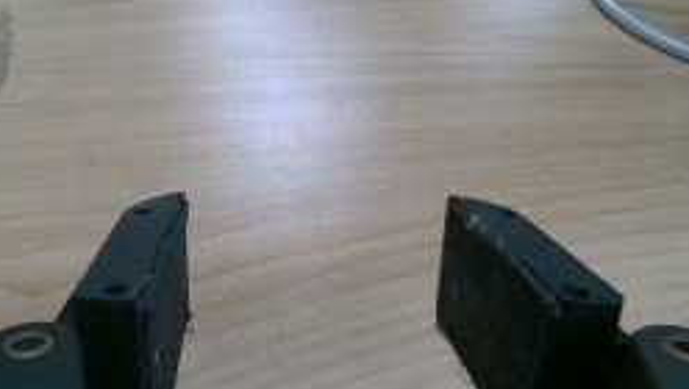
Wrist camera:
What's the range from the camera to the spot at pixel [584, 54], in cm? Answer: 27.1 centimeters.
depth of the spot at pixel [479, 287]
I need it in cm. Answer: 9.5 centimeters.
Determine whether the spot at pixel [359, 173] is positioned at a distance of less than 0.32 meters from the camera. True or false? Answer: True.
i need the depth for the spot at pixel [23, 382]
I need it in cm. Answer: 5.9 centimeters.
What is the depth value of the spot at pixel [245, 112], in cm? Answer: 20.7 centimeters.
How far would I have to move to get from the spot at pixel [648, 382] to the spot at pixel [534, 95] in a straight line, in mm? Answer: 187 millimeters.
